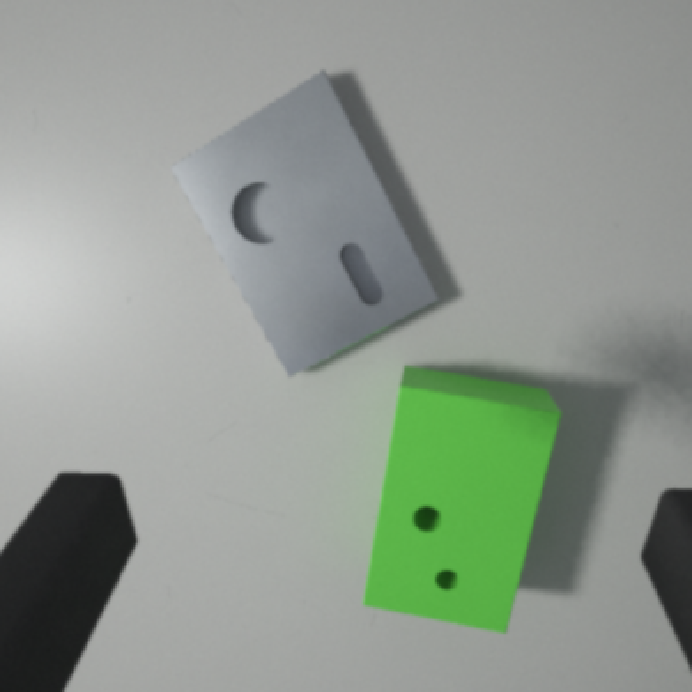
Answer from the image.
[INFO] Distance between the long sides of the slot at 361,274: 1 cm
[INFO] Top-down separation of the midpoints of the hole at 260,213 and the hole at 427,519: 13 cm
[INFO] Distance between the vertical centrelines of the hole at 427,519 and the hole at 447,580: 3 cm
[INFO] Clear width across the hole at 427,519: 1 cm
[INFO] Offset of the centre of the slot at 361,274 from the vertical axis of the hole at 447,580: 12 cm
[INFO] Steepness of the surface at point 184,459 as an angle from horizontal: 0°
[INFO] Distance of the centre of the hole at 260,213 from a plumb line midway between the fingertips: 9 cm
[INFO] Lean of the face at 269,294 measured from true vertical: 90°
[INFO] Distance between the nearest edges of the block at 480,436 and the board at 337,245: 2 cm
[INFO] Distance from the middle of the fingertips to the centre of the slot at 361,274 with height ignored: 4 cm
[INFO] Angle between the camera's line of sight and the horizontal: 76°
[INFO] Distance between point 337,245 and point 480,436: 9 cm
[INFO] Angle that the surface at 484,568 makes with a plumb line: 90°
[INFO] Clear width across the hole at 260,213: 2 cm
